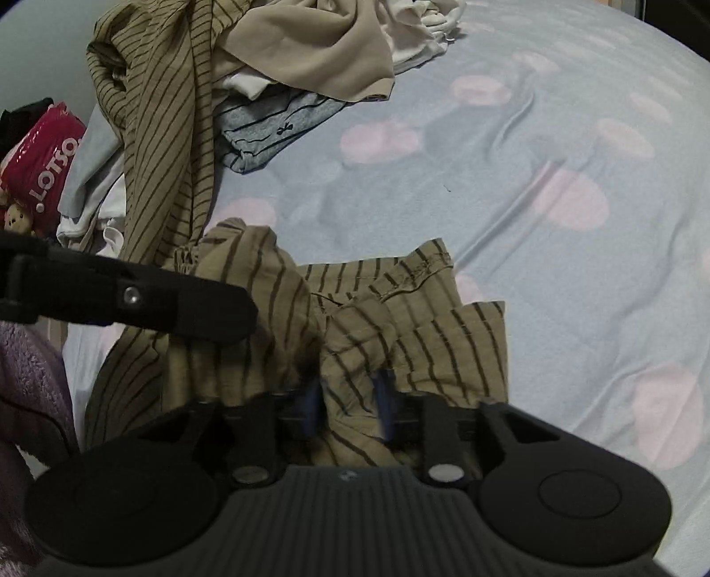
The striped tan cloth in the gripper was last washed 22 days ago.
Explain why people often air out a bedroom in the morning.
Opening the windows lets out stale, damp air and brings in fresh air.
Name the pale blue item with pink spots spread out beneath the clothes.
A bedsheet
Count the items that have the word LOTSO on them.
Just one
Check whether the distance from the camera to the small dark bow at [280, 130] exceeds 21 cm. Yes or no?
Yes
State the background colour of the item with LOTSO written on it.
It is a deep pinkish red.
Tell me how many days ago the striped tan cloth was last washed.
22 days ago
